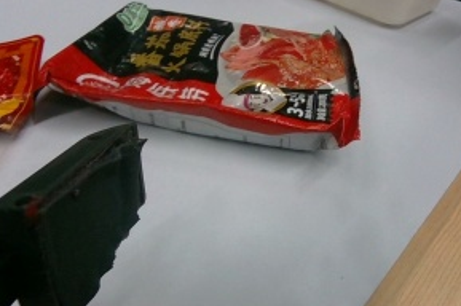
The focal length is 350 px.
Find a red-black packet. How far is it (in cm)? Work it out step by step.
Position in the image: (208, 75)
Endpoints: (56, 55), (359, 94)
Size in pixels = √((359 - 56)² + (94 - 55)²) = 305 px
Actual size ≈ 19.6 cm
Distance from the camera = focal length × actual size / size in pixels = 350 × 19.6 / 305 = 22.5 cm
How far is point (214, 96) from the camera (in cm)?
22.3
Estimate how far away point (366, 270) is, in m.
0.165
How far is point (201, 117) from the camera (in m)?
0.208
